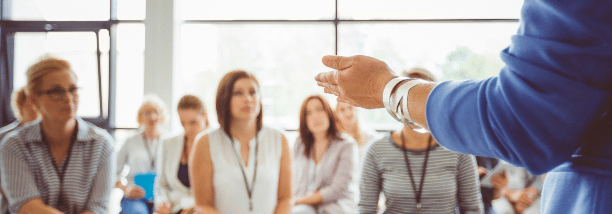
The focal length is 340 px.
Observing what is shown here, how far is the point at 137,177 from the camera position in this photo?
10.9 feet

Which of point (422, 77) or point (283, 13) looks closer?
point (422, 77)

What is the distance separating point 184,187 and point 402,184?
6.63 ft

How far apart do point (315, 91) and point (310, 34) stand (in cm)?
87

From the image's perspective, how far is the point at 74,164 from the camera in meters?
1.95

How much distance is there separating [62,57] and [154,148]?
199 cm

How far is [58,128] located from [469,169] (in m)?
2.46

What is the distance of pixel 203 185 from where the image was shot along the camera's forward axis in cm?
232

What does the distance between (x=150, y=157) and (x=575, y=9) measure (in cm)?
412

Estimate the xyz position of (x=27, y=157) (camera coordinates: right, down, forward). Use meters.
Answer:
(-1.56, 0.28, 1.90)

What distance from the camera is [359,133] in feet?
13.6

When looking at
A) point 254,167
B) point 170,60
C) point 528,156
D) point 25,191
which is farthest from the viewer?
point 170,60

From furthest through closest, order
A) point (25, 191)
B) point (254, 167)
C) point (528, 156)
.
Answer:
point (254, 167) > point (25, 191) > point (528, 156)

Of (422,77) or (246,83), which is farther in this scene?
(246,83)

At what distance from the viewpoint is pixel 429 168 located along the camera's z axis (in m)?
2.04

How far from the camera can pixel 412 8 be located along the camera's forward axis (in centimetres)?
497

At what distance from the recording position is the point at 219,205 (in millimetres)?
2377

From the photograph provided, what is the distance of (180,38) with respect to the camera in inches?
208

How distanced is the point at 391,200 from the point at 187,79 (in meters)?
4.23

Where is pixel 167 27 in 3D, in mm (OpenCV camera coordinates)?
(-2075, -1196, 5055)

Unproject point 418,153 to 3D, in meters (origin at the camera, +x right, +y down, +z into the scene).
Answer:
(0.69, 0.29, 2.07)

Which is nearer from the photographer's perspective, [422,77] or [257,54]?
[422,77]

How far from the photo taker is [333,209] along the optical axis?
291 centimetres
